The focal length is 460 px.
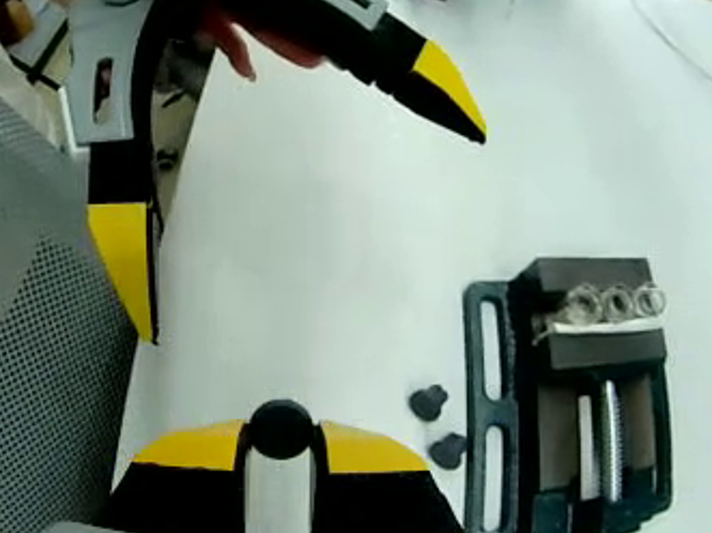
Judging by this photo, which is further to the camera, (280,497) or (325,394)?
(325,394)

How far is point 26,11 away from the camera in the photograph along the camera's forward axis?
128.1cm

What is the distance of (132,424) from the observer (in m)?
0.215

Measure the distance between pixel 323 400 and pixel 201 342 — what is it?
0.243 feet

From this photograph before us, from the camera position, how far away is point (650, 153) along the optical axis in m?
0.328

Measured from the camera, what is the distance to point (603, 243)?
0.285 meters

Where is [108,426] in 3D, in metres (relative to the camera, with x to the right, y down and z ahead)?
(-0.148, 0.106, 0.243)

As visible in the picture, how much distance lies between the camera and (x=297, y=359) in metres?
0.240

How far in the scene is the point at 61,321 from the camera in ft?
0.719

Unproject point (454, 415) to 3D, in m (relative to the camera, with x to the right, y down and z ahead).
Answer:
(0.055, 0.080, 0.232)

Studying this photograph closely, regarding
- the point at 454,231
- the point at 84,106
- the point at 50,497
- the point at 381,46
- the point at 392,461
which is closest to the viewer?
the point at 392,461

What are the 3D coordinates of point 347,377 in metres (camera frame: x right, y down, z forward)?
(-0.003, 0.059, 0.238)

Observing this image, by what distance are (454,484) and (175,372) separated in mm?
160

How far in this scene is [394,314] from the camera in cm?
25.5

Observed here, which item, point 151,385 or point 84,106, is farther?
point 151,385

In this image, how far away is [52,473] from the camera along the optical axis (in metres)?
0.198

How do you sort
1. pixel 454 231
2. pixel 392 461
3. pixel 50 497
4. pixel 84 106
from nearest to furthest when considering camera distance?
pixel 392 461 → pixel 84 106 → pixel 50 497 → pixel 454 231

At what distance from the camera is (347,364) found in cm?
24.1

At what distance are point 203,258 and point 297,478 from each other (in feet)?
0.455

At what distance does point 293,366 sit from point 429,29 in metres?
0.321

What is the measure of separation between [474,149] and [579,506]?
0.789ft

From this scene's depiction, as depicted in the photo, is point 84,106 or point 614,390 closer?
point 84,106

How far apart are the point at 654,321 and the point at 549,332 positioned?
0.065 m
